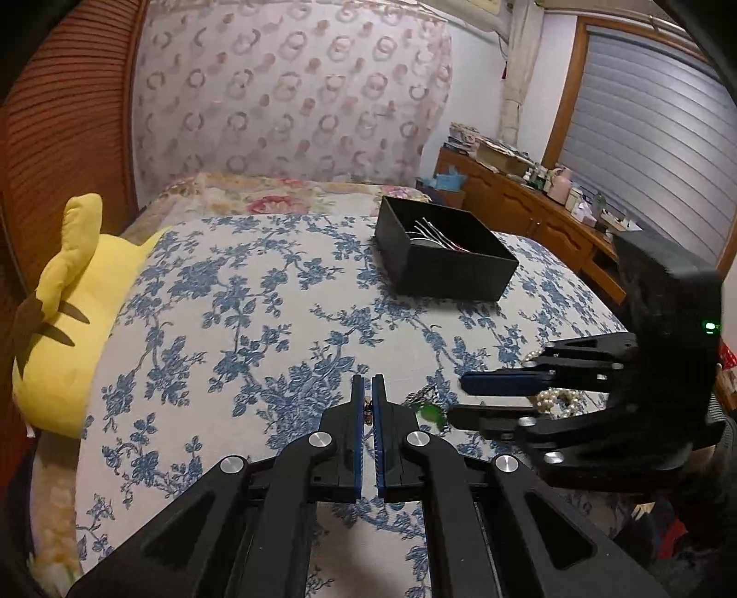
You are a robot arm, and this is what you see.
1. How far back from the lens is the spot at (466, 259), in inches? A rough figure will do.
10 in
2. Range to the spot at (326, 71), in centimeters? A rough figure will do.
139 cm
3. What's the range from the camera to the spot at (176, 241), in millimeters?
275 mm
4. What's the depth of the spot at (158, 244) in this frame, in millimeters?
265 mm
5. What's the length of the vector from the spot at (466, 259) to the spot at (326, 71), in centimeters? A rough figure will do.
199 cm
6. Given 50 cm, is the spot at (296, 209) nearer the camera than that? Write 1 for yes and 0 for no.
0
